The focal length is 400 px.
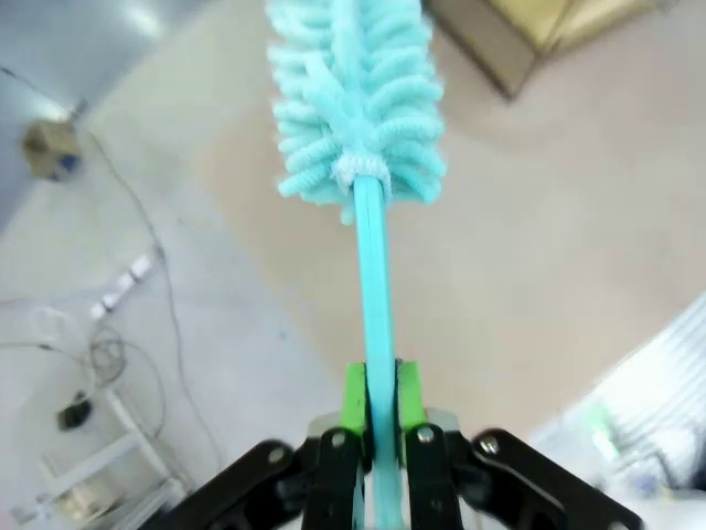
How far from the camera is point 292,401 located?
1.447 m

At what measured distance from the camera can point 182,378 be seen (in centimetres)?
151.1

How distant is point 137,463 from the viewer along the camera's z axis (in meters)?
1.542

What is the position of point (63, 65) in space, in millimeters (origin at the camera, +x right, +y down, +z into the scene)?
(-1575, -1102, 1516)

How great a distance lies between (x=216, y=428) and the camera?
1.506m

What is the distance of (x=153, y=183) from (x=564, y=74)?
151.9 cm

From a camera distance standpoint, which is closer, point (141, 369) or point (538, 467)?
point (538, 467)

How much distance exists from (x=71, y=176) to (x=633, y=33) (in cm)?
212.3

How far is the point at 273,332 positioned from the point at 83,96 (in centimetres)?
150.9

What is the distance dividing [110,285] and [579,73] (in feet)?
5.903

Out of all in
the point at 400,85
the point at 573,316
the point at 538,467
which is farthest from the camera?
the point at 573,316

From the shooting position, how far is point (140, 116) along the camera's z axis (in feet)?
4.825

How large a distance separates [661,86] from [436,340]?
1.710 ft

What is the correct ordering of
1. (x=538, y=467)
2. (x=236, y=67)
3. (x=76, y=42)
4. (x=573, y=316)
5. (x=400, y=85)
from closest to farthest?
(x=538, y=467) → (x=400, y=85) → (x=573, y=316) → (x=236, y=67) → (x=76, y=42)

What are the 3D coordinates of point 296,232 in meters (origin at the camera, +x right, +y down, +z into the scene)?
(-0.079, -0.051, 0.513)

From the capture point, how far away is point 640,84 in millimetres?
441

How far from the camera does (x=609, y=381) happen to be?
0.597 metres

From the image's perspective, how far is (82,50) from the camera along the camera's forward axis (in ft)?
4.912

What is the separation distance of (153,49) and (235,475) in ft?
6.339

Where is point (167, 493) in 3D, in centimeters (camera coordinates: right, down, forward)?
(-80.4, 93.3, 137.7)

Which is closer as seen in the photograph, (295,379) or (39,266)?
(295,379)

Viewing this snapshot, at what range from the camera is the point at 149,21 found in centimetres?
144.3
